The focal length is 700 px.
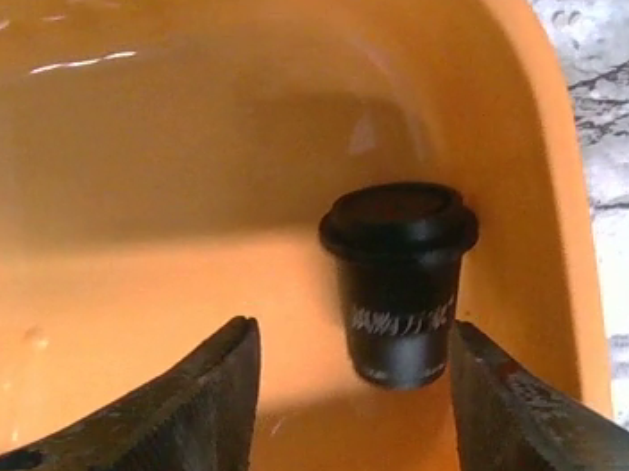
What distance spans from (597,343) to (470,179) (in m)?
0.05

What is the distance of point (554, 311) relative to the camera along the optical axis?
12.5 centimetres

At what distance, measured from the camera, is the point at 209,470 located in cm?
11.3

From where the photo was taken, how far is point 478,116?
139 millimetres

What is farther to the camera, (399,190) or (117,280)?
(117,280)

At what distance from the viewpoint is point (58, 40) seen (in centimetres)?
16.2

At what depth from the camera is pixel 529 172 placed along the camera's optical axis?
122 mm

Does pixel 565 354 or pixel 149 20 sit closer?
pixel 565 354

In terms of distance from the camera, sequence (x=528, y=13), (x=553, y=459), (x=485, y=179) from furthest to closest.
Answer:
(x=485, y=179), (x=528, y=13), (x=553, y=459)

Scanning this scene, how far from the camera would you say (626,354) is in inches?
7.48

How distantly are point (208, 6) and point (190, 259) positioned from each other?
0.06 m

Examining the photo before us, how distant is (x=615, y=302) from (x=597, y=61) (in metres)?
0.07

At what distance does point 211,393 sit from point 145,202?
0.248ft

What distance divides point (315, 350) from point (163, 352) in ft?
0.13

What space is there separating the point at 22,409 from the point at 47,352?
0.058 ft

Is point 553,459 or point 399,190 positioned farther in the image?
point 399,190

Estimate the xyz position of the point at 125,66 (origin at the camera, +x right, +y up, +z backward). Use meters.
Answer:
(-0.044, 0.040, -0.169)

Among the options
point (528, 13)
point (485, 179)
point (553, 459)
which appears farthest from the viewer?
point (485, 179)

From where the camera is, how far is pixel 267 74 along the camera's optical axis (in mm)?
168

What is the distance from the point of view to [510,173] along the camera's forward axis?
0.13m

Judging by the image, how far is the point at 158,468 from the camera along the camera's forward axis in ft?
0.28

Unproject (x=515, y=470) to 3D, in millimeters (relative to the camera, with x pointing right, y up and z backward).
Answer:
(29, -34, -100)

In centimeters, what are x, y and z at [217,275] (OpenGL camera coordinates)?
(-2.5, -1.0, -18.0)
